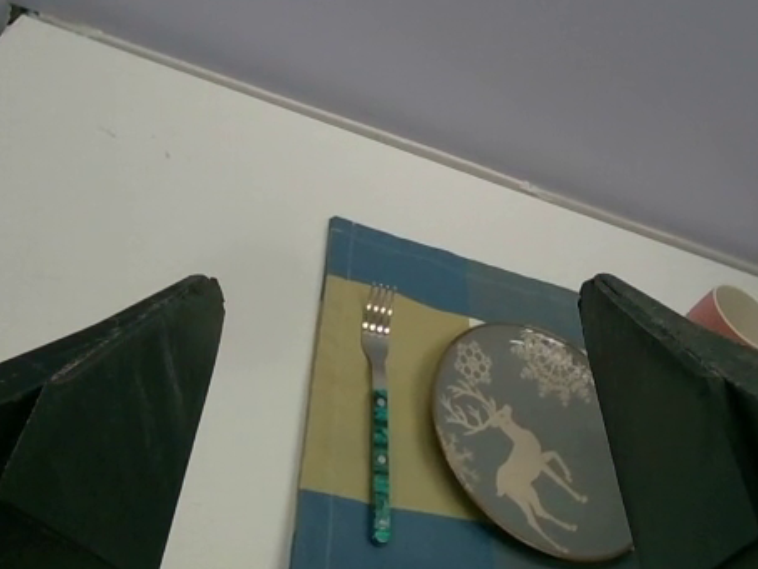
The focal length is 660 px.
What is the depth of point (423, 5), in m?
0.687
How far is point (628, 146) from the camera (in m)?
0.812
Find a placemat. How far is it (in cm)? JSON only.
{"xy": [446, 556], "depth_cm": 44.1}
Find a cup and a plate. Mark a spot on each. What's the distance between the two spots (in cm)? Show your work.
Cup: pixel (728, 309), depth ≈ 65.2 cm
Plate: pixel (516, 412), depth ≈ 55.4 cm
Difference across the image ≈ 23.8 cm
Depth difference = 65.2 - 55.4 = 9.8 cm
Total distance = √(difference across the image² + depth difference²) = √(23.8² + 9.8²) = 25.7 cm
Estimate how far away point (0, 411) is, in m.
0.075
